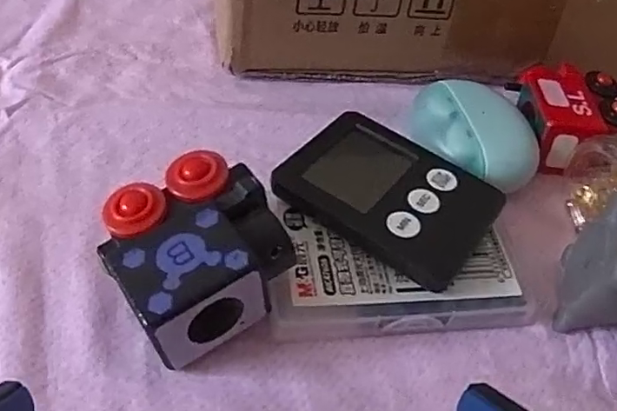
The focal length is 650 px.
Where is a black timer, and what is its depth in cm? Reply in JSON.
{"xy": [420, 214], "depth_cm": 20.2}
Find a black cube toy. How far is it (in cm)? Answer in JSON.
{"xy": [193, 253], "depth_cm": 17.3}
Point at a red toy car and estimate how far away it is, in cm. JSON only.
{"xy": [565, 104], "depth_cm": 24.1}
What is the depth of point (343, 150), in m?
0.221
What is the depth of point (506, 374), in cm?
18.8
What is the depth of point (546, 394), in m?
0.183
